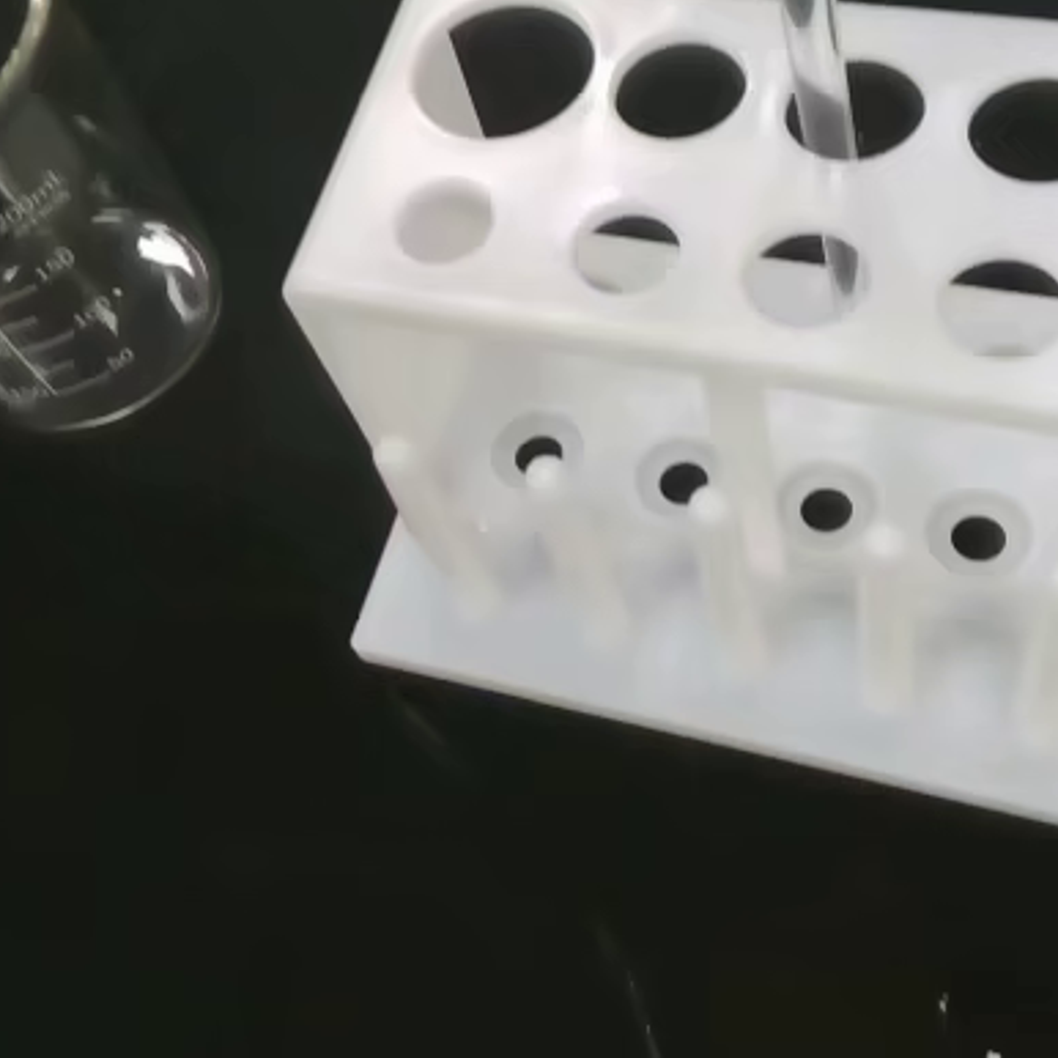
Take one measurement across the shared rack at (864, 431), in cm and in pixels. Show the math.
Actual span: about 13.1 cm
Edge pixels: (808, 764), (978, 18)
Span in pixels = sqrt((978 - 808)^2 + (764 - 18)^2) = 765 px
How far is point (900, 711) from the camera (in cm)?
29.8
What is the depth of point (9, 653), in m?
0.342
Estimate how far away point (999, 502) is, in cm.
31.4
